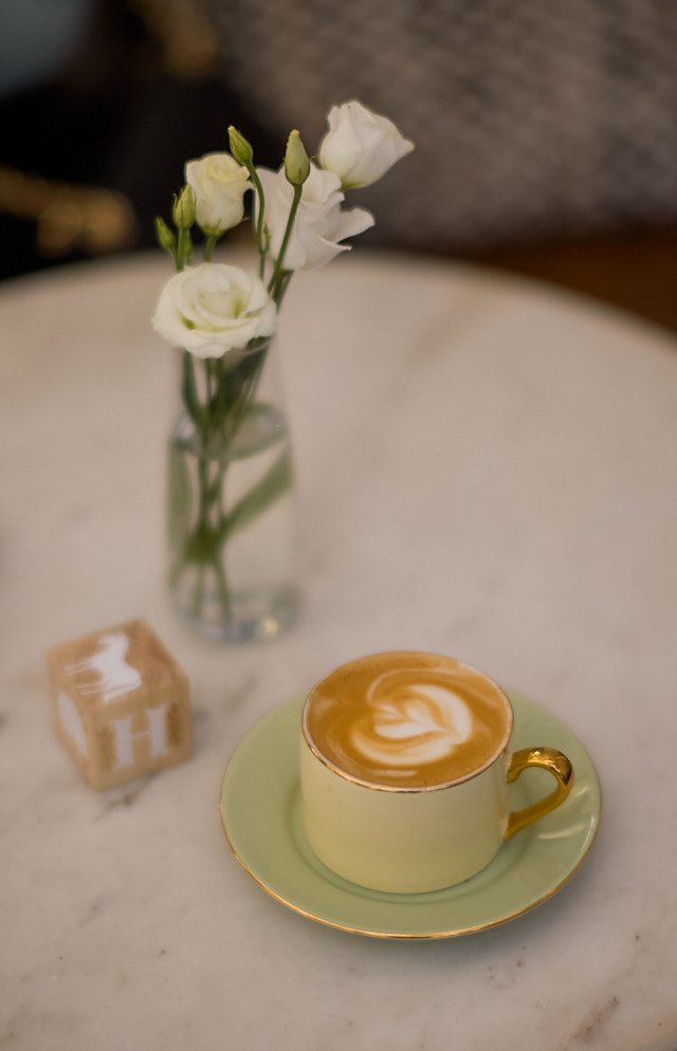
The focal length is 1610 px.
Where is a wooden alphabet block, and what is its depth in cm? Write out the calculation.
Position in the image: (120, 703)
Opposite edges: (94, 633), (145, 773)
Apparent size = √((145 − 94)² + (773 − 633)²) = 149 px
Actual size ≈ 6.3 cm
Distance from the camera = focal length × actual size / apparent size = 1610 × 6.3 / 149 = 68.1 cm
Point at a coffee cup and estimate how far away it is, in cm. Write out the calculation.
Position in the image: (413, 772)
Opposite edges: (300, 734), (548, 812)
Apparent size = √((548 − 300)² + (812 − 734)²) = 260 px
Actual size ≈ 10.0 cm
Distance from the camera = focal length × actual size / apparent size = 1610 × 10.0 / 260 = 61.9 cm
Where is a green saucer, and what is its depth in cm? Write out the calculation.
Position in the image: (388, 914)
Opposite edges: (223, 828), (591, 844)
Apparent size = √((591 − 223)² + (844 − 828)²) = 368 px
Actual size ≈ 14.6 cm
Distance from the camera = focal length × actual size / apparent size = 1610 × 14.6 / 368 = 63.9 cm
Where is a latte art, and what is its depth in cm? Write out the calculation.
Position in the image: (407, 720)
Opposite edges: (304, 718), (511, 722)
Apparent size = √((511 − 304)² + (722 − 718)²) = 207 px
Actual size ≈ 8.2 cm
Distance from the camera = focal length × actual size / apparent size = 1610 × 8.2 / 207 = 63.8 cm
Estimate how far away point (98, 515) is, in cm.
87.3
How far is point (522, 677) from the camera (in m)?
0.750
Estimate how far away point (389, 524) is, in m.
0.863
